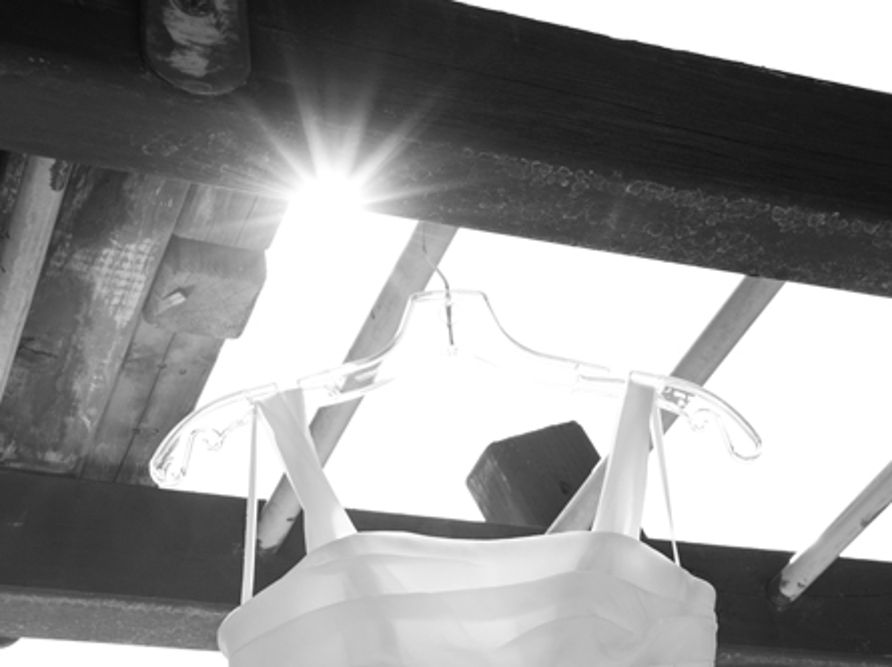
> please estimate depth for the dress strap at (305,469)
1.579 m.
